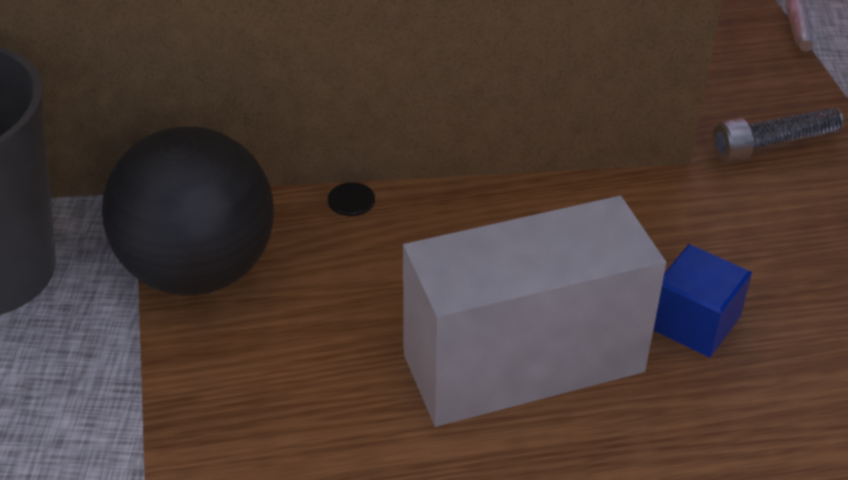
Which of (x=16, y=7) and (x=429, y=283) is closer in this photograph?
(x=429, y=283)

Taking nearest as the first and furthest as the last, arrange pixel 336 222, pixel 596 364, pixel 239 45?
1. pixel 596 364
2. pixel 239 45
3. pixel 336 222

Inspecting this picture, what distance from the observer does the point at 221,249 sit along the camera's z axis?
46.6 centimetres

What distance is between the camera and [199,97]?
51.7cm

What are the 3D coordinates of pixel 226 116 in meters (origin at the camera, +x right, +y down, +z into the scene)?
(-0.084, -0.052, 0.525)

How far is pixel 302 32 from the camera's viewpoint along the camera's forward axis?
500 mm

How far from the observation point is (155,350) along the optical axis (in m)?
0.482

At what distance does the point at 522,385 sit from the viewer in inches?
17.94

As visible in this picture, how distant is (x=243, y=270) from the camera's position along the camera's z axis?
19.01 inches

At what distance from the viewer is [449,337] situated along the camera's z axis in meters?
0.424

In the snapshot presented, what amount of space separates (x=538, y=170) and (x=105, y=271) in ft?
0.638

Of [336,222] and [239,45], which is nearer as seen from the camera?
[239,45]

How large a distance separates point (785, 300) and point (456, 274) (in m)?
0.154

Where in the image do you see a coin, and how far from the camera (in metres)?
(351,199), 0.544 metres

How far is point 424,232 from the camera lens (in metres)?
0.532

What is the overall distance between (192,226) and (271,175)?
95mm

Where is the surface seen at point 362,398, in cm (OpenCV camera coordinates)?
(-2.3, 5.9, 46.5)

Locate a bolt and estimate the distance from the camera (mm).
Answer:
(771,132), 563 mm
